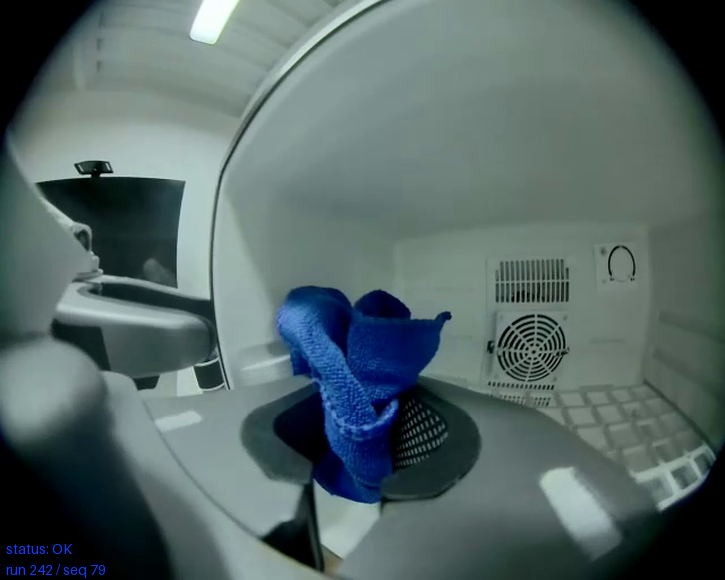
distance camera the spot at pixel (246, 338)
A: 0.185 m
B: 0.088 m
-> B: 0.088 m
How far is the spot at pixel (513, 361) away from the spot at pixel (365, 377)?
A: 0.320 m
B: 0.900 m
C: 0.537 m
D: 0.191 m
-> D: 0.191 m
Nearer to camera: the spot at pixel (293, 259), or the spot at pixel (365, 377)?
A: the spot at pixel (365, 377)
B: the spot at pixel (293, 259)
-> A: the spot at pixel (365, 377)
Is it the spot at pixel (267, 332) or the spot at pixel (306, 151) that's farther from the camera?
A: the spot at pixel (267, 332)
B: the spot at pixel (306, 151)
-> A: the spot at pixel (267, 332)
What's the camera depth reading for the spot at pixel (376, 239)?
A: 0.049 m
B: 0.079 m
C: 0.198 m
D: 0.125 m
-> C: 0.198 m
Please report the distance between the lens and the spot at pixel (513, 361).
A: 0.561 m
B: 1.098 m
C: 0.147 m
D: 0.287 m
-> C: 0.147 m
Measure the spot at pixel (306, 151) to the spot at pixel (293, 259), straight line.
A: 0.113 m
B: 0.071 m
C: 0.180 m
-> B: 0.071 m
